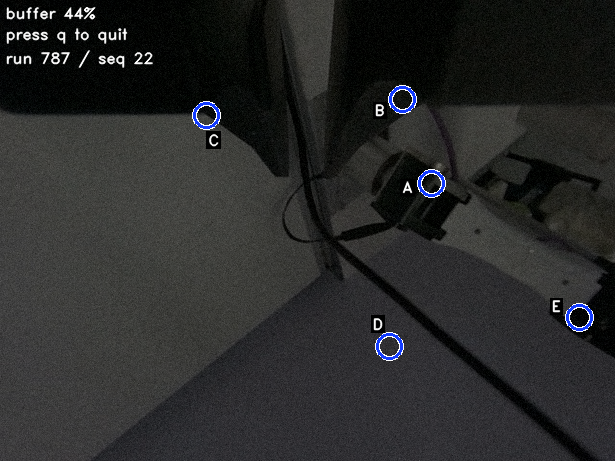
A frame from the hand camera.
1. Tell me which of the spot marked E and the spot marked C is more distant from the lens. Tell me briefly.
The farther one is the spot marked E.
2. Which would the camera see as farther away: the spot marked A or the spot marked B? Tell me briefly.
The spot marked A is further away.
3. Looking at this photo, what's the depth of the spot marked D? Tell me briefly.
Roughly 61.8 centimetres.
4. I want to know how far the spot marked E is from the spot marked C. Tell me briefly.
It's about 44.6 centimetres.
